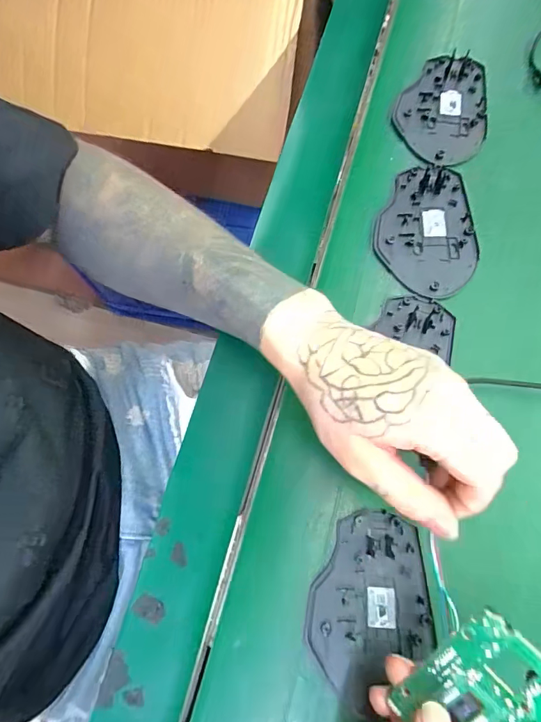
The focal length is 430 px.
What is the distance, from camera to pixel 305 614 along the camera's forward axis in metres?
0.26

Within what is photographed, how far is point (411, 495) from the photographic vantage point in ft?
0.71

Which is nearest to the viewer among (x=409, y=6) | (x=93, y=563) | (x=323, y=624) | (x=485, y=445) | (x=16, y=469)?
(x=485, y=445)

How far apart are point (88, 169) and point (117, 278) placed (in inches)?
2.69

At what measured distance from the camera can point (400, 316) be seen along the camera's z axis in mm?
313

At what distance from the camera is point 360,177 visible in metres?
0.36

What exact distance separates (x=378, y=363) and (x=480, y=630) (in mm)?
125

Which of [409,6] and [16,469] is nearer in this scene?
[16,469]

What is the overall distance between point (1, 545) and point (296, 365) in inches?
7.30

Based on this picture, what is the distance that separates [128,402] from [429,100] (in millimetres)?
386

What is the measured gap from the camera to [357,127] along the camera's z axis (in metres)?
0.37

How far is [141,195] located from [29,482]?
181mm

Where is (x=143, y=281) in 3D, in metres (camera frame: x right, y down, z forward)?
(-0.082, -0.051, 0.279)

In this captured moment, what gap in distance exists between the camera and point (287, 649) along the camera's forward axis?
25.9cm

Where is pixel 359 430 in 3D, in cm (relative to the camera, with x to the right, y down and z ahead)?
(4.4, 3.4, 21.3)

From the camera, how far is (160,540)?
0.909 ft

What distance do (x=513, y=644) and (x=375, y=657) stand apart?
0.10 m

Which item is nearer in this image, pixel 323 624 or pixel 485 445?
pixel 485 445

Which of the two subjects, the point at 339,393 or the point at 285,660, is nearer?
the point at 339,393

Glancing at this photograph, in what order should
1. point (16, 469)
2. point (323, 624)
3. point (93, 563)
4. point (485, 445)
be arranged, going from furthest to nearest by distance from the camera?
point (93, 563)
point (323, 624)
point (16, 469)
point (485, 445)

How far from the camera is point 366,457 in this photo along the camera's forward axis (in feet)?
0.72

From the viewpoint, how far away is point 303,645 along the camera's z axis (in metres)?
0.26

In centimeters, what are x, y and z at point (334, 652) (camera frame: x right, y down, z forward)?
(3.8, 17.0, 25.2)
